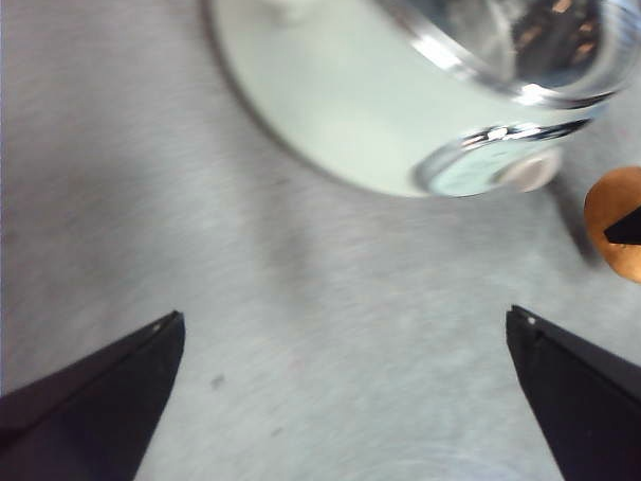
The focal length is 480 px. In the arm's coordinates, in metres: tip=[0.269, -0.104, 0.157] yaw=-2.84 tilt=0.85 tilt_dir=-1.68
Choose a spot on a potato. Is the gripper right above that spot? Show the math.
Potato: pixel (614, 197)
Spot straight below the gripper: (233, 377)
Error right in the image ≈ 0.255 m
Error up in the image ≈ 0.131 m
Image right, in the arm's axes = (cos(yaw), sin(yaw)) = (cos(-2.84), sin(-2.84)) = (-0.955, -0.297)
Image up, in the arm's axes = (-sin(yaw), cos(yaw)) = (0.297, -0.955)
Move = error right × image right + error up × image up = 0.255 × (-0.955, -0.297) + 0.131 × (0.297, -0.955) = (-0.205, -0.201) m
Target = tip + move = (0.269, -0.104) + (-0.205, -0.201) = (0.064, -0.305) m
Distance to move = √((-0.205)² + (-0.201)²) = 0.287 m
Lined up (within 0.02 m)? 0.287 ≥ 0.02, so no
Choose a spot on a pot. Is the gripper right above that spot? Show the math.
Pot: pixel (349, 101)
Spot straight below the gripper: (233, 377)
Error right in the image ≈ 0.026 m
Error up in the image ≈ 0.122 m
Image right, in the arm's axes = (cos(yaw), sin(yaw)) = (cos(-2.84), sin(-2.84)) = (-0.955, -0.297)
Image up, in the arm's axes = (-sin(yaw), cos(yaw)) = (0.297, -0.955)
Move = error right × image right + error up × image up = 0.026 × (-0.955, -0.297) + 0.122 × (0.297, -0.955) = (0.011, -0.124) m
Target = tip + move = (0.269, -0.104) + (0.011, -0.124) = (0.280, -0.228) m
Distance to move = √(0.011² + (-0.124)²) = 0.124 m
Lined up (within 0.02 m)? 0.124 ≥ 0.02, so no
